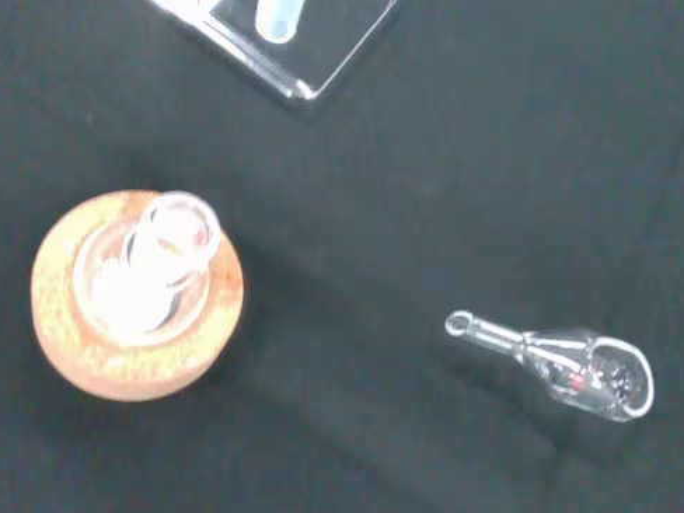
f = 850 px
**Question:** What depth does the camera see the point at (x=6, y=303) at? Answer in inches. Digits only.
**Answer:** 13.7

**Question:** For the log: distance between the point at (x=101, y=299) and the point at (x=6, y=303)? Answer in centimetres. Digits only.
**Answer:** 4.6

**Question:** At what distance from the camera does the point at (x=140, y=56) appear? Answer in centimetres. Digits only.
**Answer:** 40.8

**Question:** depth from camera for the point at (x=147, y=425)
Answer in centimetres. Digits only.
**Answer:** 34.8

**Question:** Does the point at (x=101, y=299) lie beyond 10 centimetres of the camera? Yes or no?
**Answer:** Yes.

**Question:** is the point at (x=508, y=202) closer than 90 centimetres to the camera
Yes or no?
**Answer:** Yes.

